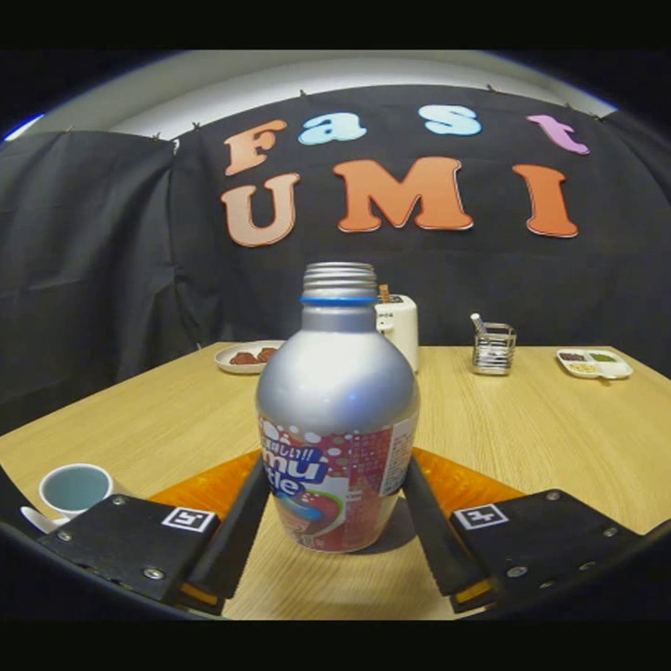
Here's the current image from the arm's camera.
To pick up the silver bottle at x=337, y=388, how wide is it across? Roughly is fine.
0.06m
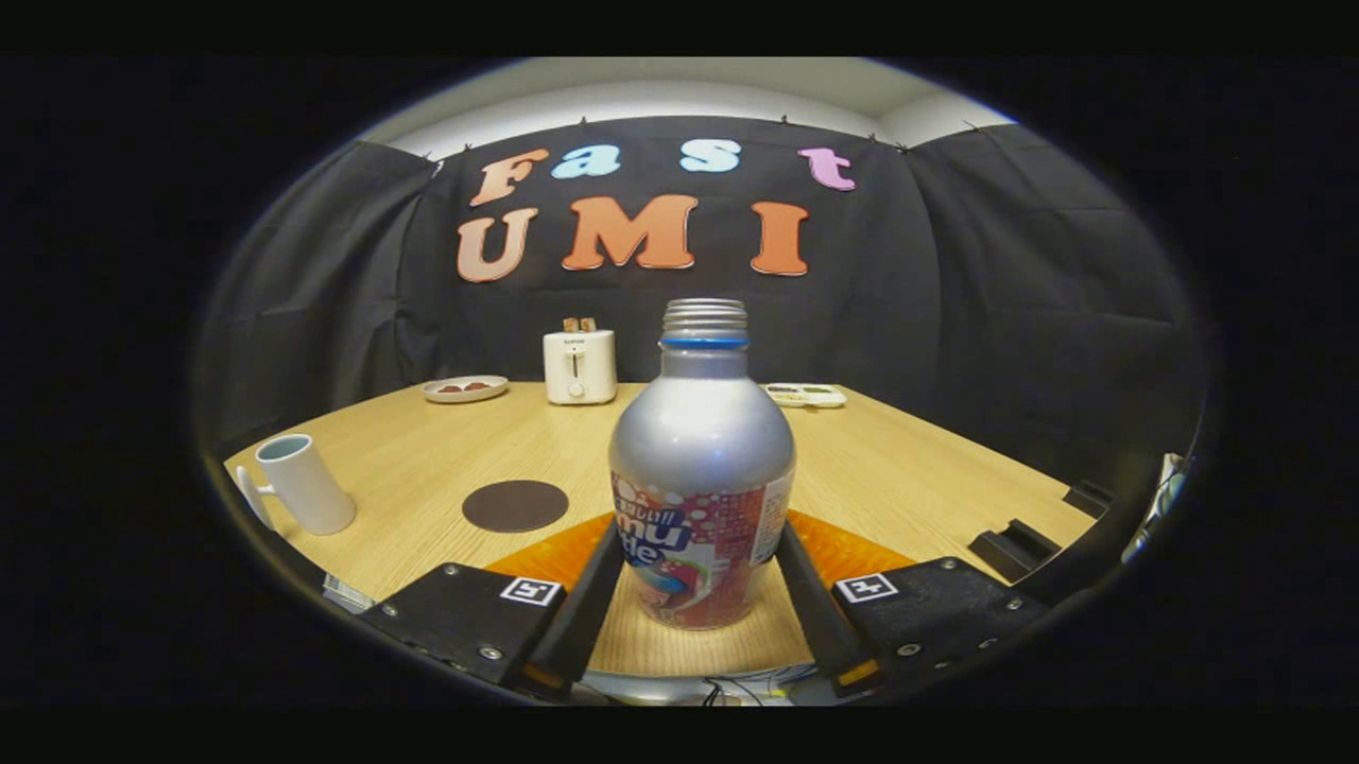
To pick up the bottle at x=701, y=447, how wide is it across? Roughly is fine.
0.06m
